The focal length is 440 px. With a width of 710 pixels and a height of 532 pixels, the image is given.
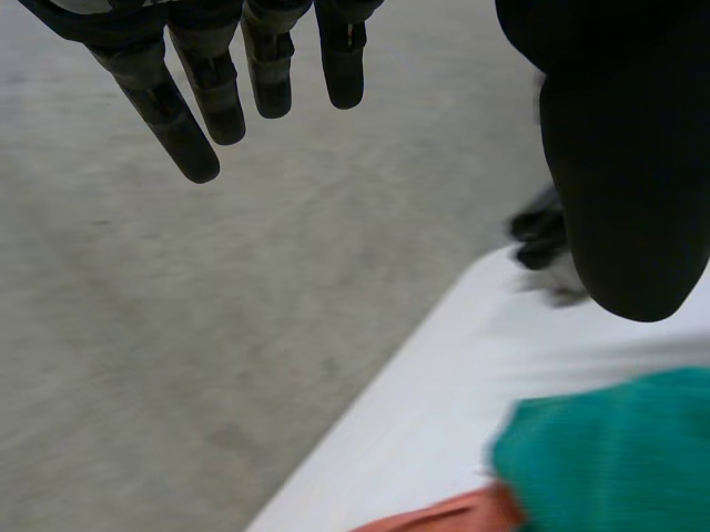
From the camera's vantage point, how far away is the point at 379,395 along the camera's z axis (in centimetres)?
67.0

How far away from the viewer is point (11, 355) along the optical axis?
478 mm

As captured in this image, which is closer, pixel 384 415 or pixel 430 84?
pixel 384 415

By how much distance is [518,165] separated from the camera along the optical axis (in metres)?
1.17

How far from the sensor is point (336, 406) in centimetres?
67.0

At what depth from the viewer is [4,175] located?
51.8cm

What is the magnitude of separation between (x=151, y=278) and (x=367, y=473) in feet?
1.22

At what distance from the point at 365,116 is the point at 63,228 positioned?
0.59 meters

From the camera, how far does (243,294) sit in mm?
639

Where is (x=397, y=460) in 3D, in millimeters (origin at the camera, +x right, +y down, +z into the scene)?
(48, 219, 497)

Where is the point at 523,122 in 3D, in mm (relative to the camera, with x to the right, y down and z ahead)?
(477, -421, 1237)

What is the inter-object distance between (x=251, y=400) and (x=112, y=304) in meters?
0.22

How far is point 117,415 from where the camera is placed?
0.51m

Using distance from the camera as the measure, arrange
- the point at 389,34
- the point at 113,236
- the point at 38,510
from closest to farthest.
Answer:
the point at 38,510 < the point at 113,236 < the point at 389,34

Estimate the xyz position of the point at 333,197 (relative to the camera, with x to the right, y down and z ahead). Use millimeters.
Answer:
(-41, -130, 790)

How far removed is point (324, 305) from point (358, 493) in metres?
0.30

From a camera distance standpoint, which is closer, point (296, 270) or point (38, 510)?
point (38, 510)

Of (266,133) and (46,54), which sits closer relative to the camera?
(46,54)

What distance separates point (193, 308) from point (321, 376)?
0.21m

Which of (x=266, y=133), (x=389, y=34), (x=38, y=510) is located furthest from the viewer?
(x=389, y=34)

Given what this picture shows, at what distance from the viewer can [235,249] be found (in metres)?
0.65

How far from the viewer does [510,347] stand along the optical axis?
1.836 ft

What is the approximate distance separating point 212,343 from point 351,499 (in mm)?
271
